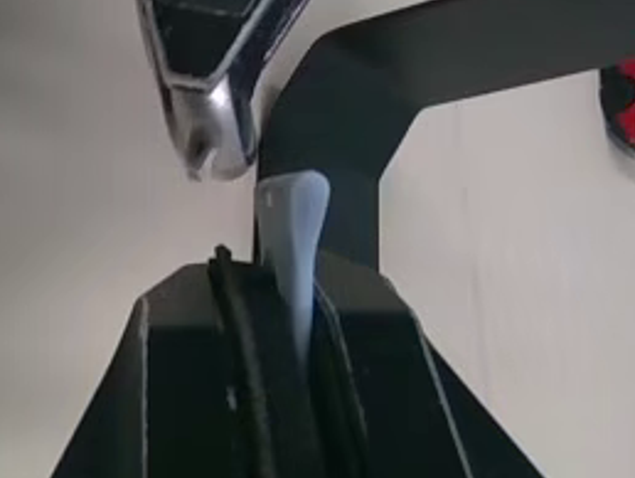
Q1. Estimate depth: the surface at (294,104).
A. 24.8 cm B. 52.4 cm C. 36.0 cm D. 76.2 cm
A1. A

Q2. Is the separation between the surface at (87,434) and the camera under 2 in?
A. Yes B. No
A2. B

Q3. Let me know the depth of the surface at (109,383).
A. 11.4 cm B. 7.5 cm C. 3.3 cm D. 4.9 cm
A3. B

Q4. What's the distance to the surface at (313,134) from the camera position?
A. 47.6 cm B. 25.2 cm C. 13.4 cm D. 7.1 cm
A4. B

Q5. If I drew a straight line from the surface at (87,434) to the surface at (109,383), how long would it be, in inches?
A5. 0.2 in.

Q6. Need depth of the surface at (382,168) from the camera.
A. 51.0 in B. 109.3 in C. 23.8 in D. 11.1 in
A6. D

